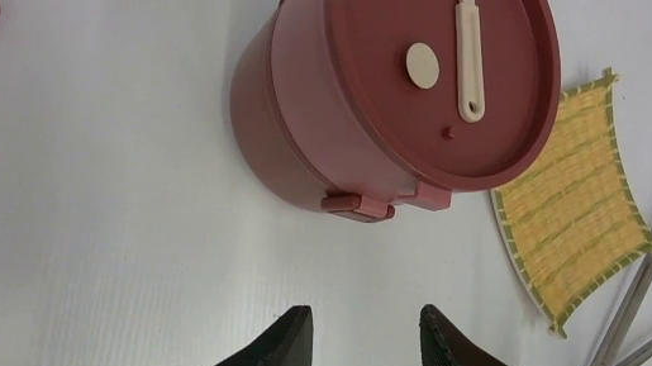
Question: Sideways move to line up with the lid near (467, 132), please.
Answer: right by 5.2 centimeters

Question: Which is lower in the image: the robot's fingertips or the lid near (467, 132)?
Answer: the robot's fingertips

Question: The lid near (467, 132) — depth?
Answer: 24.9 centimeters

